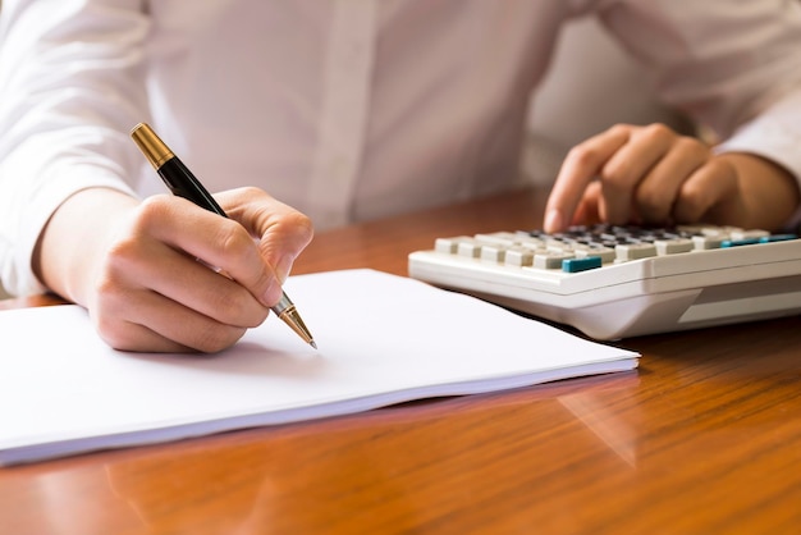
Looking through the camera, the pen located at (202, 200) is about 26 inches away.
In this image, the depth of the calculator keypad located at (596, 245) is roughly 29 inches.
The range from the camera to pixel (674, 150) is 35 inches.
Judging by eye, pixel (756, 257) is 26 inches from the camera.
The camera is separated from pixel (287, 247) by 25 inches.
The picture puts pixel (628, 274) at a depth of 25 inches.
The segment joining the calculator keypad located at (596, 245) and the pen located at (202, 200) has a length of 8 inches.
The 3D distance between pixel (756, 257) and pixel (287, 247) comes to 8 inches.
